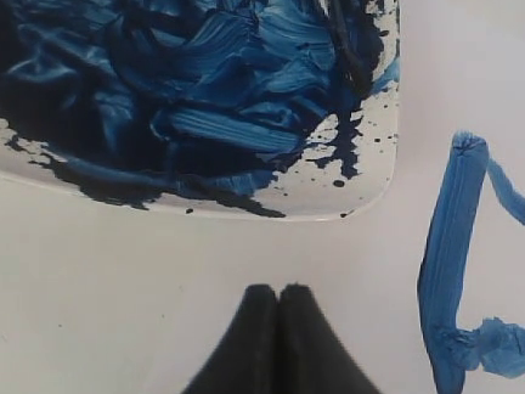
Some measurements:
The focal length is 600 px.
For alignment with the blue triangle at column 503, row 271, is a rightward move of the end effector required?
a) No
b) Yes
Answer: b) Yes
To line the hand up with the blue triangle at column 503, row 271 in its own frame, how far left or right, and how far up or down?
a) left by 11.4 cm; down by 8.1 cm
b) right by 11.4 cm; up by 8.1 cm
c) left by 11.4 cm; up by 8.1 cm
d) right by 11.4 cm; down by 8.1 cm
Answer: d) right by 11.4 cm; down by 8.1 cm
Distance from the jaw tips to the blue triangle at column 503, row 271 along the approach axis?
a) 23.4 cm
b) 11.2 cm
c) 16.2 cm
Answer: c) 16.2 cm
